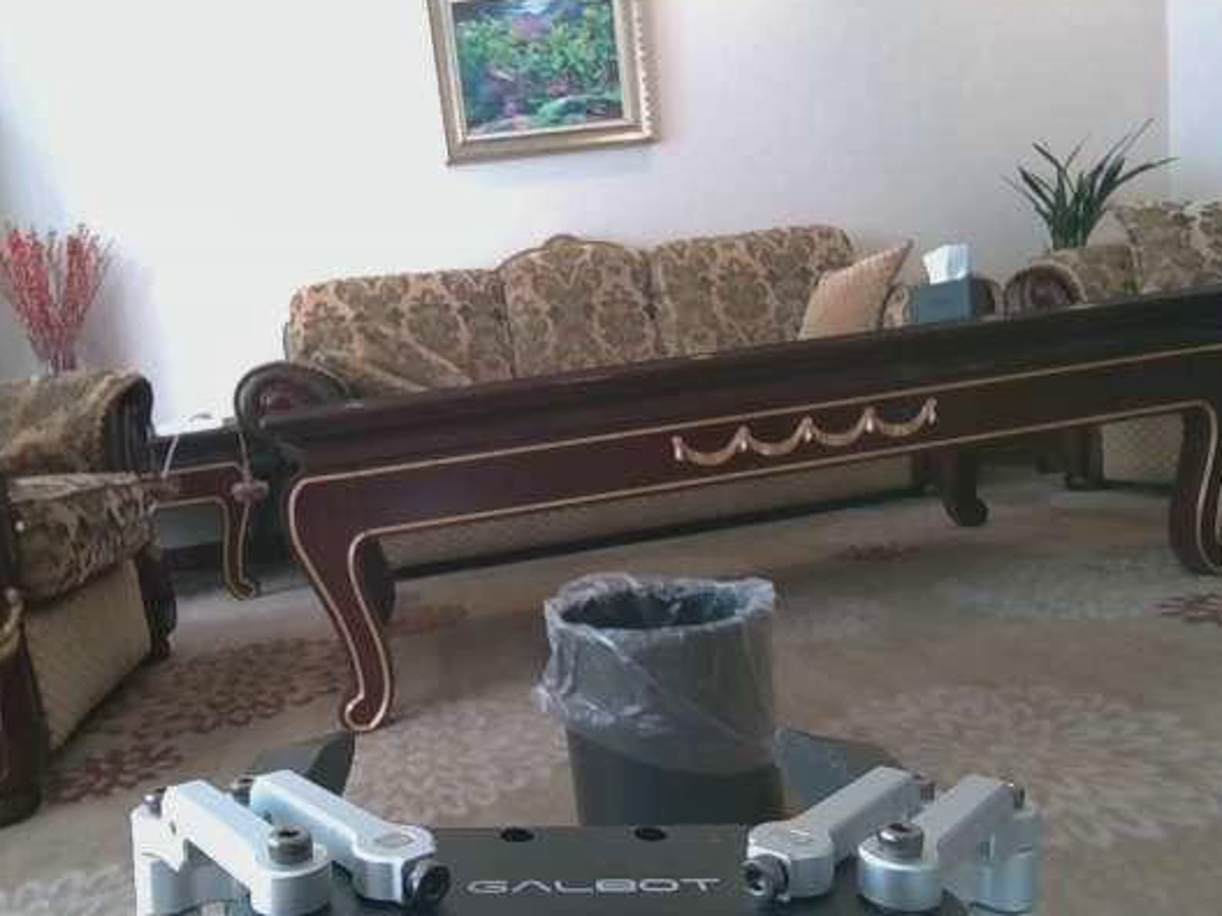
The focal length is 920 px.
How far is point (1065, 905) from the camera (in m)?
0.773
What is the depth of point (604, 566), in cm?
243.4
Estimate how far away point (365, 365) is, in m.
2.663
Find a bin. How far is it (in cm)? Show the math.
Pixel: (662, 694)
Edges: (539, 699), (775, 699)
Size in the image = 775 − 539 = 236 px
True size ≈ 22.8 cm
Depth = focal length × true size ÷ size in the image = 920 × 22.8 ÷ 236 = 88.9 cm
